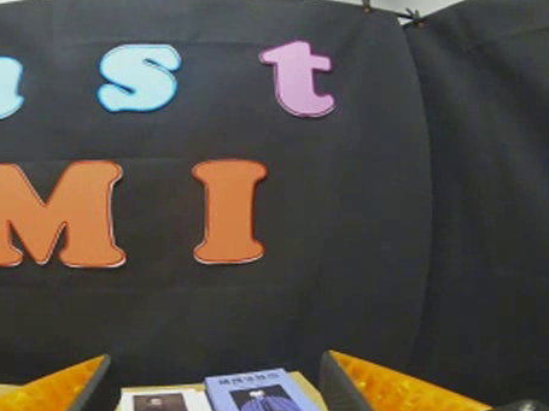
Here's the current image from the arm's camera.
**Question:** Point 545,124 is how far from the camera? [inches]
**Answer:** ~30.4 in

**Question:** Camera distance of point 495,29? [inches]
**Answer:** ~33.6 in

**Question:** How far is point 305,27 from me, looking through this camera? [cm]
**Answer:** ~102.1 cm

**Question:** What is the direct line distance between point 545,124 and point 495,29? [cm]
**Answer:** ~33.3 cm

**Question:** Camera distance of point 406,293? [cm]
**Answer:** ~105.9 cm

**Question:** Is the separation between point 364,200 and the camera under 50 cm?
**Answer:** No

